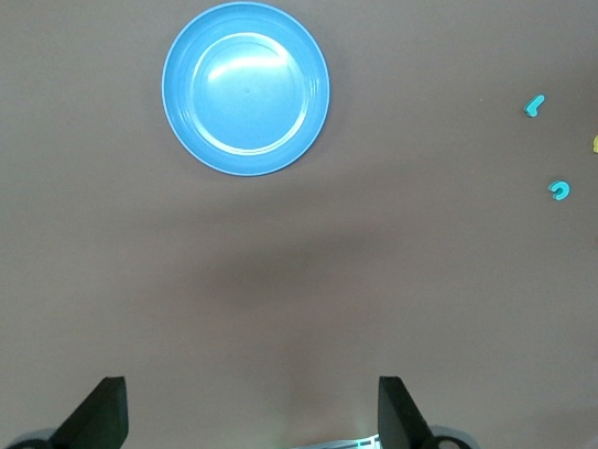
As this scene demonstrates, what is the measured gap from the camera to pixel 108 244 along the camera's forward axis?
566 millimetres

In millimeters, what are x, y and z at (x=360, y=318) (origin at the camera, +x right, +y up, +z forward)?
(89, -136, 621)

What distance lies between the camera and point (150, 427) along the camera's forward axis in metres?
0.66

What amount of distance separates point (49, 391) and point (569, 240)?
0.79 m

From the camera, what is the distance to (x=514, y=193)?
0.58 m

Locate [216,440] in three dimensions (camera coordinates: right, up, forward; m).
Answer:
(-0.131, -0.344, 0.668)

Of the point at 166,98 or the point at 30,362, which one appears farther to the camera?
the point at 30,362

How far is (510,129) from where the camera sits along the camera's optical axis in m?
0.56

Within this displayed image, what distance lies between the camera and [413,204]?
0.58m

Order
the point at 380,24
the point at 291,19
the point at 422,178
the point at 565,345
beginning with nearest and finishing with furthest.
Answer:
1. the point at 291,19
2. the point at 380,24
3. the point at 422,178
4. the point at 565,345

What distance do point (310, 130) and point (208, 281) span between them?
24.8 cm

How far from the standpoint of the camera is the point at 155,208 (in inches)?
21.93

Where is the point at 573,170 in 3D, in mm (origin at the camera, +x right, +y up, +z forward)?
(364, 72, 579)

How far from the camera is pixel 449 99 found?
0.54 m

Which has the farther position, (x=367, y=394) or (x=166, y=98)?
(x=367, y=394)

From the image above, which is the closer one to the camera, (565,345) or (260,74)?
(260,74)

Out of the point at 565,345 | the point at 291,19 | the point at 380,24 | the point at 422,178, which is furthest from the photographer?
the point at 565,345

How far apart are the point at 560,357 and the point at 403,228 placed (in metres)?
0.33

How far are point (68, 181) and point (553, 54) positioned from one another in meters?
0.63

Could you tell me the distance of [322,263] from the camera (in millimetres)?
594

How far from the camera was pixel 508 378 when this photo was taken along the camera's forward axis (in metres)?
0.67

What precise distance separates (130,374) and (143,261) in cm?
18.5

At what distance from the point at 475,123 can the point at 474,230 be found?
0.14m
